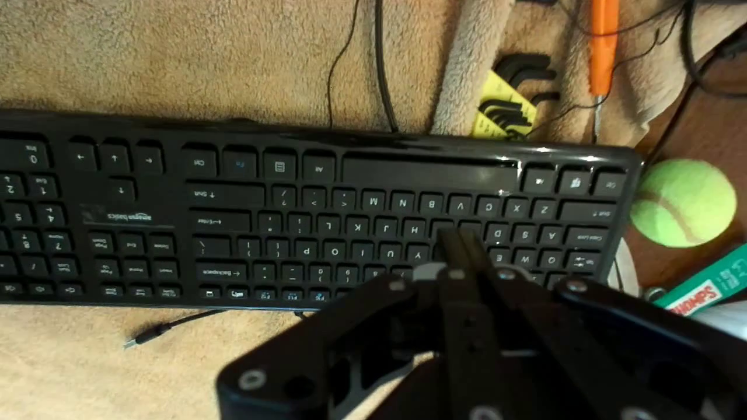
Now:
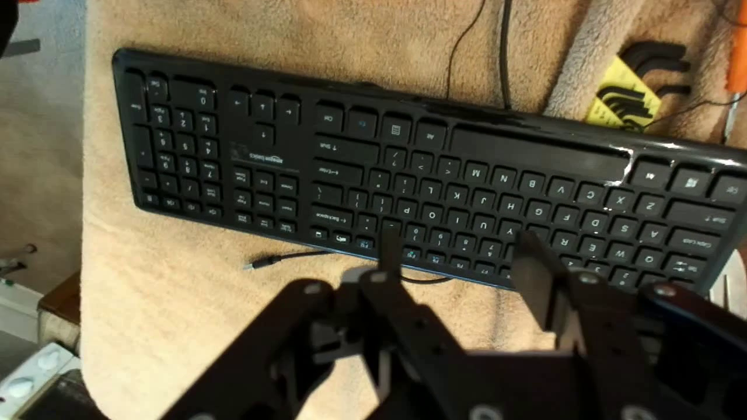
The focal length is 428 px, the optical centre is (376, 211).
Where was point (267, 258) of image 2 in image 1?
[154, 328]
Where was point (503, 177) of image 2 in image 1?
[402, 202]
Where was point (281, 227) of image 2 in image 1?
[162, 293]
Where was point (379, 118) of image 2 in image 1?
[259, 156]
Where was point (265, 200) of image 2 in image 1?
[137, 266]
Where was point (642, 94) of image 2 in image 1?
[519, 105]
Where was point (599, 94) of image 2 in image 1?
[480, 108]
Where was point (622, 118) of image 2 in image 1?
[505, 128]
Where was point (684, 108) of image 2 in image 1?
[557, 114]
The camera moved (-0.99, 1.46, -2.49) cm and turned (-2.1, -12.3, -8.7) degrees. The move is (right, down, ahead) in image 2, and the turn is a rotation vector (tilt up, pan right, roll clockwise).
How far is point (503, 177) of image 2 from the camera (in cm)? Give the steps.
Same point in image 1: (402, 202)
Lens distortion: small
Corrected for the turn = (402, 202) rotated by (2.1, 12.3, 8.7) degrees = (499, 197)
Shift in y = 197 - 177 = 20 px
Pixels from centre = 197 - 211 = -14 px
Depth = (focal length * move down - pixels from centre * move ahead) / shift = (428 * 1.46 - (-14) * (-2.49)) / 20 = (624.88 - 34.86) / 20 = 590.02 / 20 = 29.5 cm
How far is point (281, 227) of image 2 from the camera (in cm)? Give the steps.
Same point in image 1: (162, 293)
Lens distortion: small
Corrected for the turn = (162, 293) rotated by (2.1, 12.3, 8.7) degrees = (260, 247)
Shift in x = 260 - 281 = -21 px
Pixels from centre = 260 - 376 = -116 px
Depth = (focal length * move right - pixels from centre * move ahead) / shift = (428 * (-0.99) - (-116) * (-2.49)) / (-21) = (-423.72 - 288.84) / (-21) = -712.56 / (-21) = 33.9 cm
